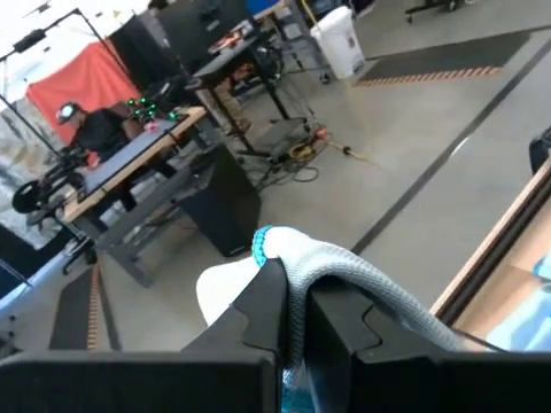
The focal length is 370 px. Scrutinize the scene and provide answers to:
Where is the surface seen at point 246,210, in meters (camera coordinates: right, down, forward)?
(-0.210, 0.028, 2.627)

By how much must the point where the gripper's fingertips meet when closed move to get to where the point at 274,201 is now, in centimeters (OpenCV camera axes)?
(-1.2, -6.0, 275.3)

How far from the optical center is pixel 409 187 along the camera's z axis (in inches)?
86.53

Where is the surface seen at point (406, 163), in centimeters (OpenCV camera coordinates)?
(82.5, -27.1, 238.7)

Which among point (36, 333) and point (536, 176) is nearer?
point (536, 176)

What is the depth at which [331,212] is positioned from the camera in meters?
2.402

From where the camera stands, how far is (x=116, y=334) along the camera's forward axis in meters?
2.601

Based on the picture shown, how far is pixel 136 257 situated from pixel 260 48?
2.058 metres

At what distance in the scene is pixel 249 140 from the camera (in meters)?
3.712

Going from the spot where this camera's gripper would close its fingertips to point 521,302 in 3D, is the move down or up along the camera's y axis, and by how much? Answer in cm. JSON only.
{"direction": "down", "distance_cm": 11.1}

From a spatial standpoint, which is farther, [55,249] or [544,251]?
[55,249]

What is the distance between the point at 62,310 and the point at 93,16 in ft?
9.623

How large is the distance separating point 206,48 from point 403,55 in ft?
6.407

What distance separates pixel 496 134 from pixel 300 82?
3.067 metres

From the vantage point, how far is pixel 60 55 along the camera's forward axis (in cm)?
365.2

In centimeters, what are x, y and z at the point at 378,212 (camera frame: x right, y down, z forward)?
(58.7, 3.6, 216.6)

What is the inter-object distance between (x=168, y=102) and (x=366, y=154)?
1584 millimetres

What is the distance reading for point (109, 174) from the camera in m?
2.535

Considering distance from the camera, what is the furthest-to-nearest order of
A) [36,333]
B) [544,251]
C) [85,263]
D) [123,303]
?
1. [85,263]
2. [36,333]
3. [123,303]
4. [544,251]

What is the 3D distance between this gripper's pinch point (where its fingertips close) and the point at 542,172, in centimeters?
71.2

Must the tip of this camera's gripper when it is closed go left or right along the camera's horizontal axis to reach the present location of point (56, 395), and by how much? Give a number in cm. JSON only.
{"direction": "left", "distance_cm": 2.6}

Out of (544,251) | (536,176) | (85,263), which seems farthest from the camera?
(85,263)

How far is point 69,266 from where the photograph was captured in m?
4.059

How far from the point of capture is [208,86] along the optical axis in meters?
3.130

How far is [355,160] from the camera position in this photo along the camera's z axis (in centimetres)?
272.4

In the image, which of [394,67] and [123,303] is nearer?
[123,303]

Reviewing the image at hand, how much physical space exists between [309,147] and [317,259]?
3.151 metres
